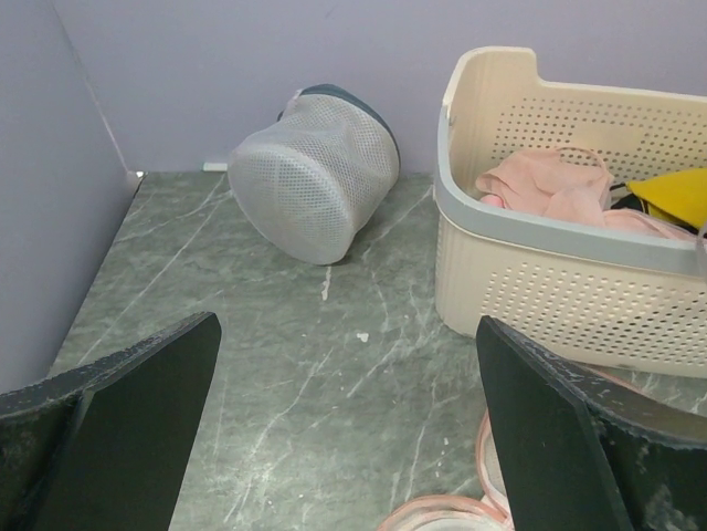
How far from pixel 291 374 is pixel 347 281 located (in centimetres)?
13.0

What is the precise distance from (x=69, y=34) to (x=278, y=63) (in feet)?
0.818

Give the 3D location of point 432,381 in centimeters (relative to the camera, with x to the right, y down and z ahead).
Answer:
(7.9, 11.5, 47.2)

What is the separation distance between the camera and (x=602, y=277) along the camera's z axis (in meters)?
0.362

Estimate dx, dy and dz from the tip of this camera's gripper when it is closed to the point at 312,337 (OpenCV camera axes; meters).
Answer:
(-0.042, 0.059, 0.361)

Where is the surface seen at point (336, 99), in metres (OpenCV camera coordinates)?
(-0.018, -0.183, 0.526)

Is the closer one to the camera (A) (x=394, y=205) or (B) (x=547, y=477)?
(B) (x=547, y=477)

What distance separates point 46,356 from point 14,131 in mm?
239

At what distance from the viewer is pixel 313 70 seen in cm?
58.5

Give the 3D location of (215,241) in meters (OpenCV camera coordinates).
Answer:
(-0.173, -0.030, 0.606)

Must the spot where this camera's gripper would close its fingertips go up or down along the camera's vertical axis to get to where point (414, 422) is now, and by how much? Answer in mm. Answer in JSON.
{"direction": "down", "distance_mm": 129}

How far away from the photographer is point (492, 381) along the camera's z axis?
12.9 centimetres

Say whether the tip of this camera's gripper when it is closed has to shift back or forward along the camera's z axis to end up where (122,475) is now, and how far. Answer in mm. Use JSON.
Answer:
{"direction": "back", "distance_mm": 57}

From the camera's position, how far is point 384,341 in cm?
50.4

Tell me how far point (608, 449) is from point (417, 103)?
1.937ft

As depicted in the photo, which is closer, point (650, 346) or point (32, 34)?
point (650, 346)

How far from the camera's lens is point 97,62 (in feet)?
1.956

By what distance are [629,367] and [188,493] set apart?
42.6 cm

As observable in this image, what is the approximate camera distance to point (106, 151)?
65.6cm

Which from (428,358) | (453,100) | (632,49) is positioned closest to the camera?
(453,100)

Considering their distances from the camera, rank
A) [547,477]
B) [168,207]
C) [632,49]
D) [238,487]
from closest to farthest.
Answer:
[547,477] < [238,487] < [632,49] < [168,207]

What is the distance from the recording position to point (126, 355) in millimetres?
106

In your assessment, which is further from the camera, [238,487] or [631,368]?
[631,368]

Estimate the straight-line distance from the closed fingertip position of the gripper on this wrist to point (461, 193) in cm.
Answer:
23.3

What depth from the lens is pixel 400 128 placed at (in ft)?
2.090

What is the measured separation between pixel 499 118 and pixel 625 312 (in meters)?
0.275

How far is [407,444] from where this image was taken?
433 mm
